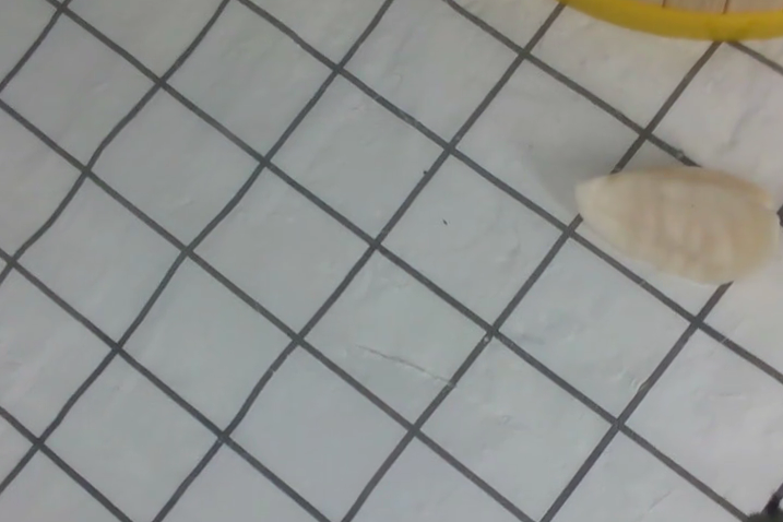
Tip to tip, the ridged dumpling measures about 0.059 m.
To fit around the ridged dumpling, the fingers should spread 0.033 m.
